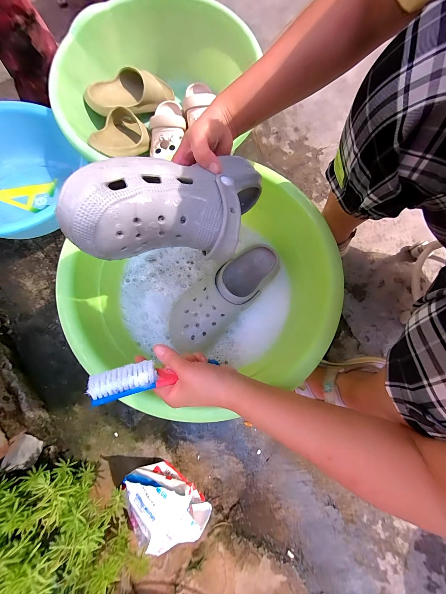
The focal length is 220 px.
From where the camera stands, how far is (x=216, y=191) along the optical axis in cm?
26.4

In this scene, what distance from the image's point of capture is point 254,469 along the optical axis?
0.448 metres

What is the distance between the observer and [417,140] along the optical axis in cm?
19.5

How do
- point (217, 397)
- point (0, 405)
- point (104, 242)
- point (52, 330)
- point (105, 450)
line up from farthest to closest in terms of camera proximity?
1. point (52, 330)
2. point (105, 450)
3. point (0, 405)
4. point (217, 397)
5. point (104, 242)

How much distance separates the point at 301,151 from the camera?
0.658 meters

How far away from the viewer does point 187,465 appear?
441 mm

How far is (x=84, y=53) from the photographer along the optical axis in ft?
1.774

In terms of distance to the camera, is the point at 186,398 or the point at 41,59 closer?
the point at 186,398

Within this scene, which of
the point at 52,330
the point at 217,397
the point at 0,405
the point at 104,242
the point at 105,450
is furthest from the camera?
the point at 52,330

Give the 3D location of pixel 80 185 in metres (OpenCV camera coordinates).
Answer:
(-0.118, -0.092, 0.186)

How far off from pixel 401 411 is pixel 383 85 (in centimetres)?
29.0

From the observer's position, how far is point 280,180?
41.6 centimetres

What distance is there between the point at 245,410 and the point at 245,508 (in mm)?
333

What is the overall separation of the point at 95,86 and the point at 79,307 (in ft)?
1.943

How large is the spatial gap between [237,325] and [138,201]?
0.312m

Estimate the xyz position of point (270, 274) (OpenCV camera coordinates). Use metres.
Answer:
(0.098, -0.046, 0.459)

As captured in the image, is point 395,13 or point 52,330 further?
point 52,330

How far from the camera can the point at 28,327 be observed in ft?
1.632

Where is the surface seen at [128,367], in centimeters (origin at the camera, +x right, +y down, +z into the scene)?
(-11.5, 8.6, 27.3)

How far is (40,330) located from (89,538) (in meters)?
0.393

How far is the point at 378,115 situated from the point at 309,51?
136mm

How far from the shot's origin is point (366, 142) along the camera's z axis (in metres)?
0.225

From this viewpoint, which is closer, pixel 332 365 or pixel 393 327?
pixel 332 365
